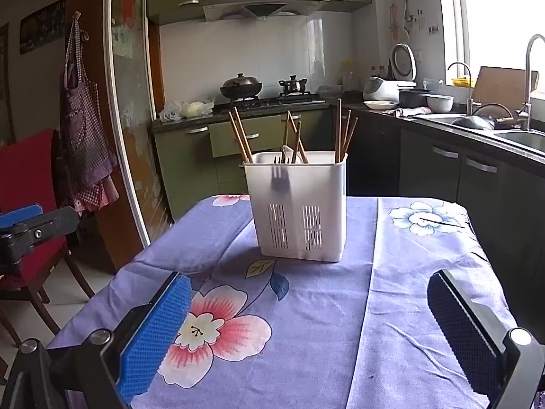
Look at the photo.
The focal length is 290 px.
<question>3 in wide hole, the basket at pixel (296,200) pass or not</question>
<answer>no</answer>
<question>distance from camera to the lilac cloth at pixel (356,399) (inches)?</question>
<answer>8.9 in</answer>
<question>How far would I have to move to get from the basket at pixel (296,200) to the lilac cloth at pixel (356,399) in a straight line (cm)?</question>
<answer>27.0 cm</answer>
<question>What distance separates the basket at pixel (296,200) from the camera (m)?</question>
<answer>0.410 m</answer>
